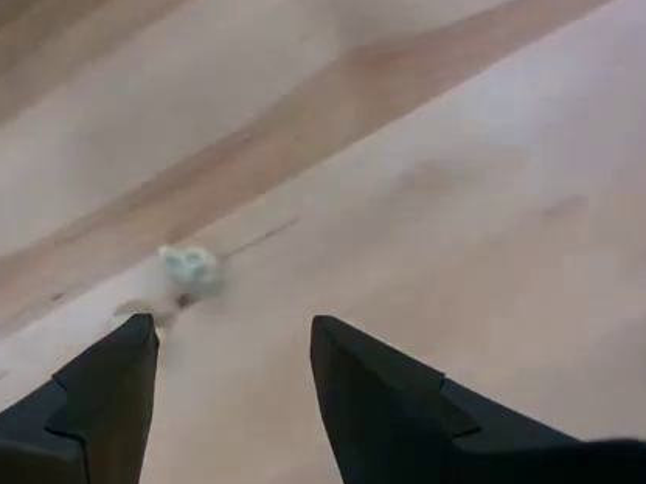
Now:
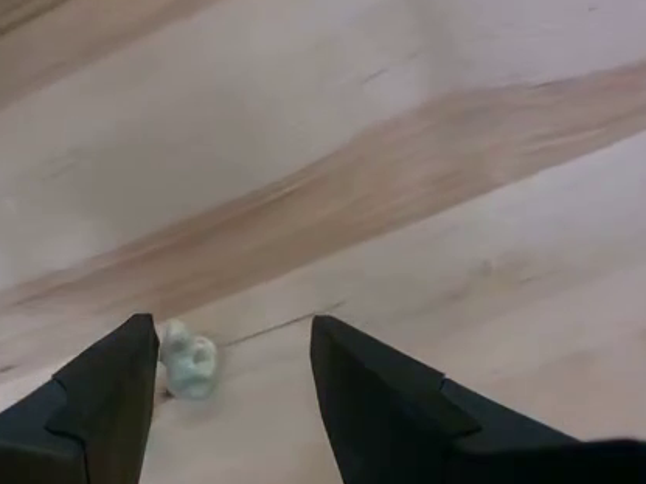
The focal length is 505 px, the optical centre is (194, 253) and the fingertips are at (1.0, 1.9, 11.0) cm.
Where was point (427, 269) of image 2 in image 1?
[364, 181]
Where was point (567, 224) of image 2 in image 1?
[463, 135]
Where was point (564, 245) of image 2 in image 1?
[465, 152]
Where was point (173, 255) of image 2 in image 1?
[175, 191]
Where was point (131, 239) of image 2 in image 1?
[141, 181]
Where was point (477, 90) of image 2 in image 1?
[376, 44]
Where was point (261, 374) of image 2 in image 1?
[255, 276]
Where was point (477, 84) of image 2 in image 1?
[375, 39]
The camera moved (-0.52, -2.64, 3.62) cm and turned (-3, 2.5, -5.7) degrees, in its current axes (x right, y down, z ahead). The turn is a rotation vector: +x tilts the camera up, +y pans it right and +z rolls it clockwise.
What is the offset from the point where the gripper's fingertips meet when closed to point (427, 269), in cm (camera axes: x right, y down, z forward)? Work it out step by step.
Same point in image 1: (364, 181)
Lens distortion: small
With the camera's turn undone = (364, 181) rotated by (3, -2.5, 5.7) degrees = (349, 171)
Disparity in y = 171 - 269 = -98 px
Pixels from centre = 171 - 253 = -82 px
Depth = (focal length · move down - pixels from centre · move ahead) / disparity = (505 · (-2.64) - (-82) · 3.62) / (-98) = (-1333.2 - (-296.84)) / (-98) = -1036.36 / (-98) = 10.6 cm
Right of the camera = (x - centre x) · depth / focal length = (427 - 194) · 10.6 / 505 = 4.9 cm
Down from the camera = (y - centre y) · depth / focal length = (269 - 253) · 10.6 / 505 = 0.3 cm
From the fingertips = (right, down, depth) - fingertips = (4.9, 0.3, 10.6) - (1.0, 1.9, 11.0) = (3.9, -1.6, -0.4) cm
Between the fingers? maybe
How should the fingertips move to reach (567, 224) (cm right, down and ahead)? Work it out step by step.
Same point in image 1: (463, 135)
Lens distortion: small
With the camera's turn undone = (463, 135) rotated by (3, -2.5, 5.7) degrees = (450, 136)
Disparity in x = 450 - 567 = -117 px
Pixels from centre = 450 - 194 = 256 px
Depth = (focal length · move right - pixels from centre · move ahead) / disparity = (505 · (-0.52) - 256 · 3.62) / (-117) = (-262.6 - 926.72) / (-117) = -1189.32 / (-117) = 10.2 cm
Right of the camera ≈ 7.7 cm
Down from the camera ≈ -0.6 cm
From the fingertips = (right, down, depth) - fingertips = (7.7, -0.6, 10.2) - (1.0, 1.9, 11.0) = (6.7, -2.5, -0.8) cm
Between the fingers? no
